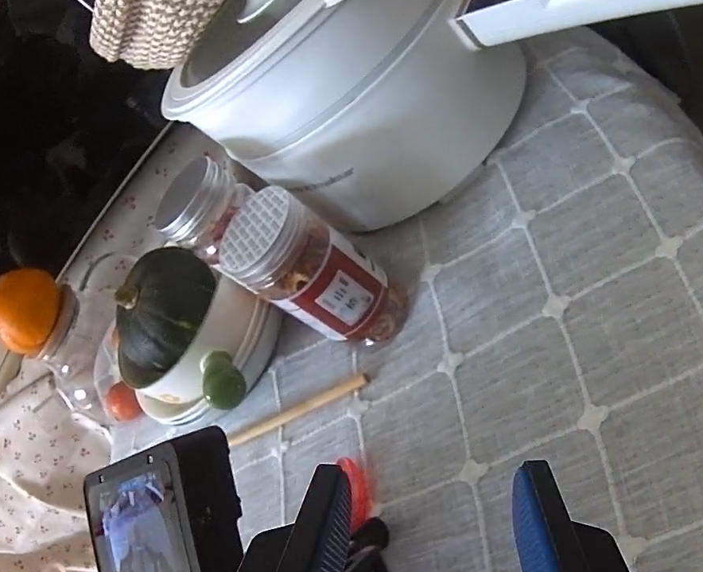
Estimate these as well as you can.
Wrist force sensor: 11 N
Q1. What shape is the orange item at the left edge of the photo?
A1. It is round, like a ball.

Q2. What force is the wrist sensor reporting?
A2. The wrist sensor is reporting 11 N.

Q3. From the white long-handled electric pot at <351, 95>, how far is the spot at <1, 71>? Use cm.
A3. About 40.7 centimeters.

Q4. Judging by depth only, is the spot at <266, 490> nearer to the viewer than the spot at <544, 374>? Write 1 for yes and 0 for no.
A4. 0

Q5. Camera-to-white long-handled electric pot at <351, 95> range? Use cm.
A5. About 34.7 centimeters.

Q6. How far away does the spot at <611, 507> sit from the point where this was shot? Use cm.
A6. About 24.4 centimeters.

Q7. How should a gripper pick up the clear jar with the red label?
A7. Grip it gently but firmly around its sides, rather than lifting it by the lid.

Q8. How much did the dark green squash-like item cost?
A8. The photo can't show its price, so I can't tell.

